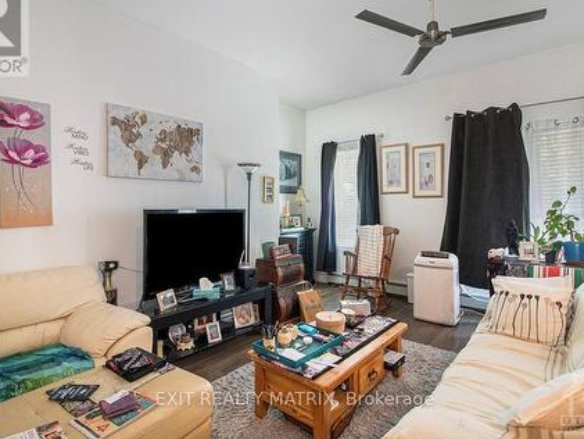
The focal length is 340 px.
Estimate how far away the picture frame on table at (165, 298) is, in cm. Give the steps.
Opposite edges: (157, 303), (176, 297)
Physical span ≈ 15.3 cm
Span in the image = √((176 - 157)² + (303 - 297)²) = 20 px
Distance from the camera = focal length × physical span / span in the image = 340 × 15.3 / 20 = 260.1 cm
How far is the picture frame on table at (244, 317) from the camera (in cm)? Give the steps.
Opposite edges: (244, 304), (244, 327)
Physical span ≈ 21.5 cm
Span in the image = 327 - 304 = 23 px
Distance from the camera = focal length × physical span / span in the image = 340 × 21.5 / 23 = 317.8 cm
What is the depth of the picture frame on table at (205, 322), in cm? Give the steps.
Opposite edges: (193, 326), (216, 319)
Physical span ≈ 20.5 cm
Span in the image = √((216 - 193)² + (326 - 319)²) = 24 px
Distance from the camera = focal length × physical span / span in the image = 340 × 20.5 / 24 = 290.4 cm
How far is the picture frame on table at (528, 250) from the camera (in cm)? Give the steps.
Opposite edges: (518, 249), (538, 249)
Physical span ≈ 17.5 cm
Span in the image = 538 - 518 = 20 px
Distance from the camera = focal length × physical span / span in the image = 340 × 17.5 / 20 = 297.5 cm
